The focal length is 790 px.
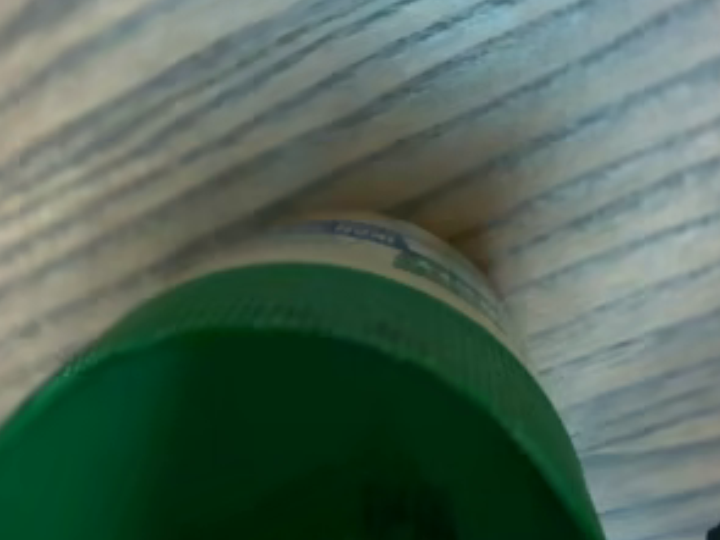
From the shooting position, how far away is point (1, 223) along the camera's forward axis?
15.5 centimetres

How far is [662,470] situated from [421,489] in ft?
0.325

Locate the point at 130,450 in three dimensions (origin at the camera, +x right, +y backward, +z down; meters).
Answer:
(-0.021, -0.073, 0.017)

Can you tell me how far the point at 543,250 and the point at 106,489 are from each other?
0.098m

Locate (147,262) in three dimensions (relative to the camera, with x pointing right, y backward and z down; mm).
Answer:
(-42, -154, -1)

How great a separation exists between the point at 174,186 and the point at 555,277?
7.4 centimetres

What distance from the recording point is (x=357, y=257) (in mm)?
104

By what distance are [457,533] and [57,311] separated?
111 millimetres

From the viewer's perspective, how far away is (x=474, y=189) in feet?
0.484

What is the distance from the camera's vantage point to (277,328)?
73mm

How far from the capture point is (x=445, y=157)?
14.7cm

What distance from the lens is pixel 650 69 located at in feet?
0.466

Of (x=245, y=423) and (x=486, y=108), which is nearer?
(x=245, y=423)

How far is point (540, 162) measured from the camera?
0.479ft

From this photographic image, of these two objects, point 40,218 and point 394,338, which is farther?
point 40,218

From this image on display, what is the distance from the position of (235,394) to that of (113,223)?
91 mm

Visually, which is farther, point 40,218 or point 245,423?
point 40,218

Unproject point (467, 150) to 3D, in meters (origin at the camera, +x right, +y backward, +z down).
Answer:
(0.020, -0.147, -0.022)

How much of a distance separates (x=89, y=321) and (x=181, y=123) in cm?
4.4

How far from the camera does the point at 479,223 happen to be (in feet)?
0.487

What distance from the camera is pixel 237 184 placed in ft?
0.493
